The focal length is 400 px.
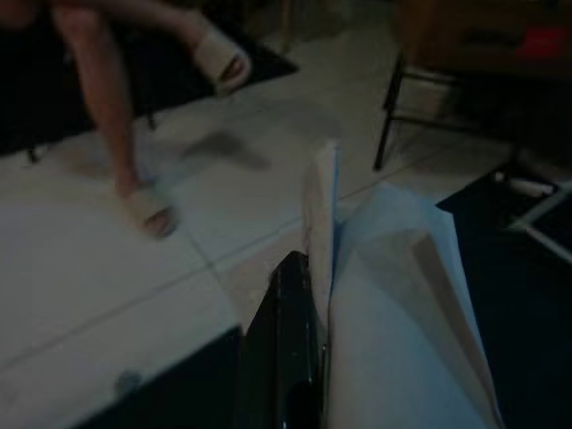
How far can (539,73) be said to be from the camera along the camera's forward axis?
3.133 feet

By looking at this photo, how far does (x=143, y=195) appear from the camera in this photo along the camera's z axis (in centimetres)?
103.8

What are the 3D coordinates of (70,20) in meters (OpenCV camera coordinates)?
(-0.469, -0.421, 0.842)

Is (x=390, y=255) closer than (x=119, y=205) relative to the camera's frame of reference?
Yes

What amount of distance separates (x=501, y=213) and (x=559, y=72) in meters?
0.393

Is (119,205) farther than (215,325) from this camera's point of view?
Yes

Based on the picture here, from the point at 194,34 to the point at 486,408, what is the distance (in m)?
1.003

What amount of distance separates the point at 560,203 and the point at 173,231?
3.780ft

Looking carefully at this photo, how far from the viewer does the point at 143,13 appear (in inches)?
34.67

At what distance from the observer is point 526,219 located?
1133mm

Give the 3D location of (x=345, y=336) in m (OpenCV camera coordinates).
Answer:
(0.011, 0.023, 0.073)

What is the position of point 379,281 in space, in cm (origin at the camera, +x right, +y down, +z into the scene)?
(1.9, 1.4, 8.1)

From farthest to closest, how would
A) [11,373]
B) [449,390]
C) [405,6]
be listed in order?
[405,6] > [11,373] > [449,390]

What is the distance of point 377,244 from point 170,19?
0.982 meters

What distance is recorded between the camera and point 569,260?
3.405 ft

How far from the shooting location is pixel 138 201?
3.374 feet

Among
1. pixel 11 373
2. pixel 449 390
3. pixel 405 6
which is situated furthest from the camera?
pixel 405 6

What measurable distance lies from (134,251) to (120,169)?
21.7 centimetres

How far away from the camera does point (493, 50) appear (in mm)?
913

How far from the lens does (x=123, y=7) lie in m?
0.857

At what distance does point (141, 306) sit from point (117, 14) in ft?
2.168

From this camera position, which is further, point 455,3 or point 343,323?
point 455,3

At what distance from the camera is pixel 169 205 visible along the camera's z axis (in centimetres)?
105.5
